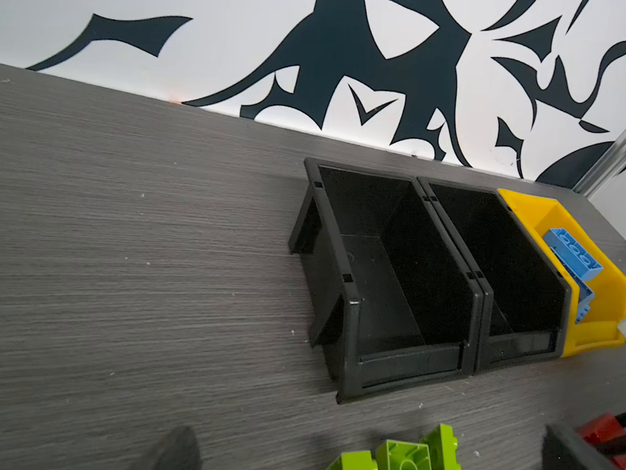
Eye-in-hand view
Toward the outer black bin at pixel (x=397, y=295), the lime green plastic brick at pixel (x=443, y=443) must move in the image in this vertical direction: up.
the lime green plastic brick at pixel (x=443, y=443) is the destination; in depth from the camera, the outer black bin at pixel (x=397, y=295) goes closer
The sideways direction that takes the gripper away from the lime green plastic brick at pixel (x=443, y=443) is left.
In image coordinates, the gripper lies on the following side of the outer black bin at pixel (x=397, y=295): left.
